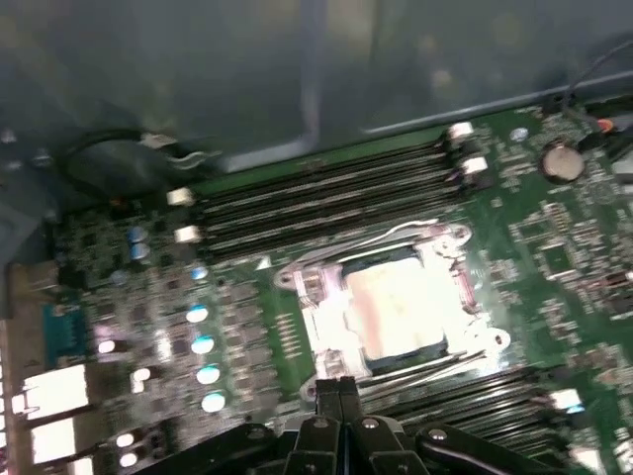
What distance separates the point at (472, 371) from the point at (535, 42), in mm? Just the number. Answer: 153
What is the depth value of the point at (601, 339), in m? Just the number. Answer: 0.193
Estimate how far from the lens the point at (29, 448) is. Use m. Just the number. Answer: 0.153
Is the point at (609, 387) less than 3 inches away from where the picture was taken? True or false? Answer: False
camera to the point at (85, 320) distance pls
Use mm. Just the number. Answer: 193
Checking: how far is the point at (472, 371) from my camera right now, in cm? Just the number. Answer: 18.7
